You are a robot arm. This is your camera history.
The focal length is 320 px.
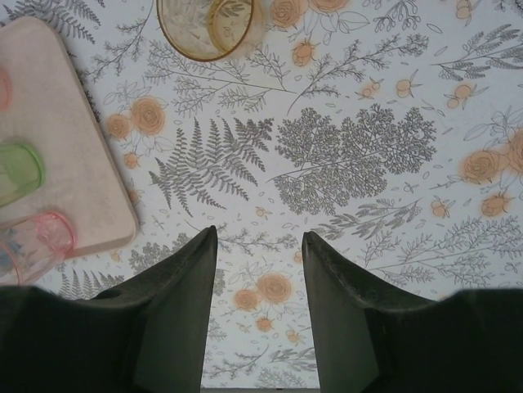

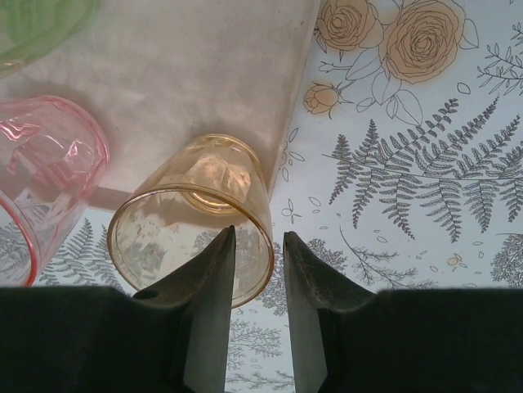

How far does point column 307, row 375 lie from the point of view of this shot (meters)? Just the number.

0.077

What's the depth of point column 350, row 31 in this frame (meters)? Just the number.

0.163

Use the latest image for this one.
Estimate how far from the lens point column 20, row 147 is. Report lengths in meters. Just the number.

0.145

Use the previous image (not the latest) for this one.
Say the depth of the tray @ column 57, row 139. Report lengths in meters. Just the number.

0.379

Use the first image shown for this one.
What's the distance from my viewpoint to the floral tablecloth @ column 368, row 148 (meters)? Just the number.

0.300

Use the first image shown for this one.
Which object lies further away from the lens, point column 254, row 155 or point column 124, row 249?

point column 124, row 249

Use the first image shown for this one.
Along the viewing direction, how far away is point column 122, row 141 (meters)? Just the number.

0.362

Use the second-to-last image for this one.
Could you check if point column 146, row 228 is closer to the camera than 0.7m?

Yep.

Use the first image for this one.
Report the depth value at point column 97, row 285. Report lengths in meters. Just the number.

0.443

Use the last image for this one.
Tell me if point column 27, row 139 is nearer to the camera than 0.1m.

Nope.

